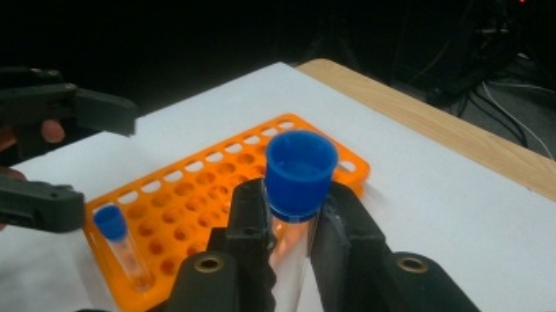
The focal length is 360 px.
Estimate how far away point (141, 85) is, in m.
1.178
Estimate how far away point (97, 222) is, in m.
0.201
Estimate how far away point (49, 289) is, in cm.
30.8
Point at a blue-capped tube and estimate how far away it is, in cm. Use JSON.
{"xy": [108, 219], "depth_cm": 20.1}
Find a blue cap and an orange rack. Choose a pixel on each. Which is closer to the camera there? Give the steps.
Blue cap: pixel (301, 154), depth ≈ 7.1 cm
Orange rack: pixel (174, 203), depth ≈ 30.7 cm
Compare the depths: 7.1 < 30.7
Closer: blue cap
